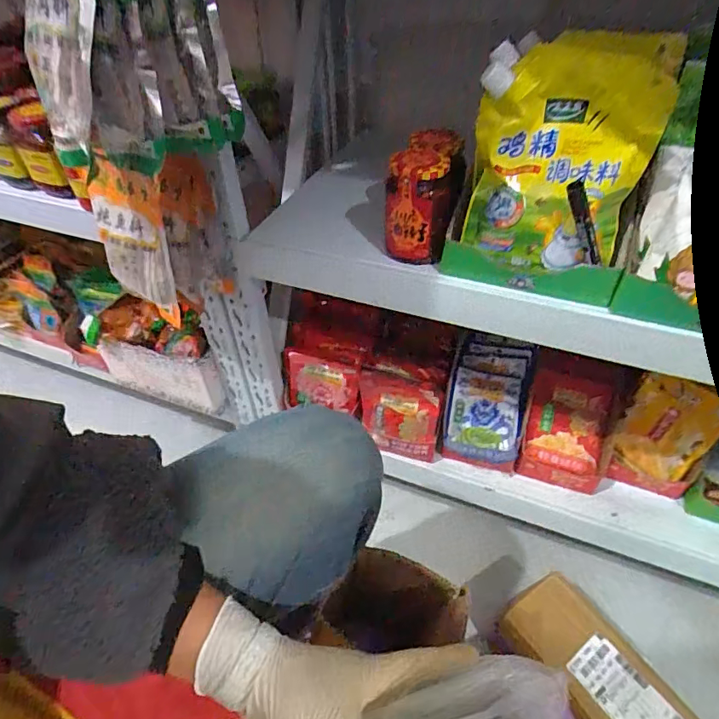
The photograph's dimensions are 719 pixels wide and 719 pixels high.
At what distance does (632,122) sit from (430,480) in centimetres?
54.8

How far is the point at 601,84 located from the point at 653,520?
0.601 metres

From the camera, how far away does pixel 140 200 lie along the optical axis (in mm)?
479

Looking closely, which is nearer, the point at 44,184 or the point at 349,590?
the point at 349,590

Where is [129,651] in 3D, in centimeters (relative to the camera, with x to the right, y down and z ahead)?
(-14.0, 17.8, 29.0)

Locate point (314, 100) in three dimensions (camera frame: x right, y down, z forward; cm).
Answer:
(-6.4, -37.3, 68.7)

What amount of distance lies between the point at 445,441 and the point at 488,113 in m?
0.472

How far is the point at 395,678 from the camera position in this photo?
12.63 inches

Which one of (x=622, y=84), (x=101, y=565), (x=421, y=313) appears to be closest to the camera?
(x=101, y=565)

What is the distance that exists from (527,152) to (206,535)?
0.419 meters

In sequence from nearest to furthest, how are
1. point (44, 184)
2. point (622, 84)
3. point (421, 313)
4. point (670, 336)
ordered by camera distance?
point (622, 84) → point (670, 336) → point (421, 313) → point (44, 184)

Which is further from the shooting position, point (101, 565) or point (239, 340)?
point (239, 340)

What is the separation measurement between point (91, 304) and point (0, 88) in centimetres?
36.9

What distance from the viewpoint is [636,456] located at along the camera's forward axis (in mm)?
735

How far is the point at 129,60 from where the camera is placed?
0.344 metres

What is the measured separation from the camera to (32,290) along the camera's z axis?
913 mm

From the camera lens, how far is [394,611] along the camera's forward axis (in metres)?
0.540

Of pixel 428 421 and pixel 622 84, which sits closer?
pixel 622 84

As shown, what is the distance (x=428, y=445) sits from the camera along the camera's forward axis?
28.63 inches

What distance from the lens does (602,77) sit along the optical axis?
364mm

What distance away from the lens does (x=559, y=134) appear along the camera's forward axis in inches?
15.69

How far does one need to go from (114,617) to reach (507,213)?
431mm

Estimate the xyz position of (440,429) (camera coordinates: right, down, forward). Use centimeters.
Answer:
(12.1, 10.6, 71.7)
